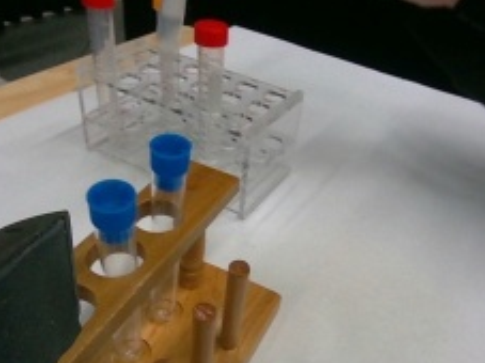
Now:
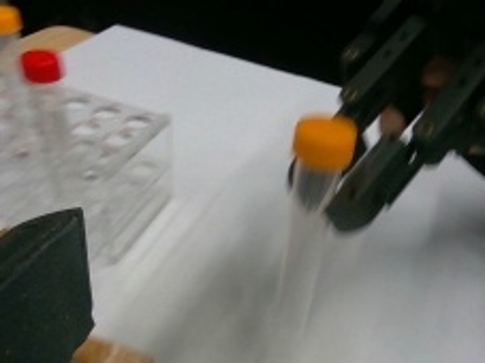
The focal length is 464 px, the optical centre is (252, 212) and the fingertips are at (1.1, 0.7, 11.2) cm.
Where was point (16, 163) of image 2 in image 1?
[168, 122]
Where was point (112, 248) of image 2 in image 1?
[243, 205]
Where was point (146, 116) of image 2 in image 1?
[281, 92]
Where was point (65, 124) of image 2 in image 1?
[218, 89]
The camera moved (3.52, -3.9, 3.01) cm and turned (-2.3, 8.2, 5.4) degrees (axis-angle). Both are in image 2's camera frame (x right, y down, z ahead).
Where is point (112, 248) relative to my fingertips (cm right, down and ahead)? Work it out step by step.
Same point in image 1: (243, 205)
Lens distortion: small
With the camera's turn undone = (243, 205) rotated by (2.3, -8.2, -5.4) degrees = (174, 190)
Disparity in x = 174 - 112 = 62 px
Pixels from centre = 174 - 252 = -78 px
Depth = (focal length × move right - pixels from centre × move ahead) / disparity = (464 × 3.52 - (-78) × 3.01) / 62 = (1633.28 - (-234.78)) / 62 = 1868.06 / 62 = 30.1 cm
Right of the camera = (x - centre x) × depth / focal length = (112 - 252) × 30.1 / 464 = -9.1 cm
Down from the camera = (y - centre y) × depth / focal length = (248 - 212) × 30.1 / 464 = 2.3 cm
Offset = (right, down, depth) - fingertips = (-9.1, 2.3, 30.1) - (1.1, 0.7, 11.2) = (-10.2, 1.6, 18.9) cm
Is that point where the fingertips would close? no
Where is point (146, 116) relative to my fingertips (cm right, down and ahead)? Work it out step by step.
Same point in image 1: (281, 92)
Lens distortion: small
With the camera's turn undone = (281, 92) rotated by (2.3, -8.2, -5.4) degrees = (202, 72)
Disparity in x = 202 - 146 = 56 px
Pixels from centre = 202 - 252 = -50 px
Depth = (focal length × move right - pixels from centre × move ahead) / disparity = (464 × 3.52 - (-50) × 3.01) / 56 = (1633.28 - (-150.5)) / 56 = 1783.78 / 56 = 31.9 cm
Right of the camera = (x - centre x) × depth / focal length = (146 - 252) × 31.9 / 464 = -7.3 cm
Down from the camera = (y - centre y) × depth / focal length = (116 - 212) × 31.9 / 464 = -6.6 cm
Offset = (right, down, depth) - fingertips = (-7.3, -6.6, 31.9) - (1.1, 0.7, 11.2) = (-8.4, -7.3, 20.7) cm
Is that point where the fingertips would close? no
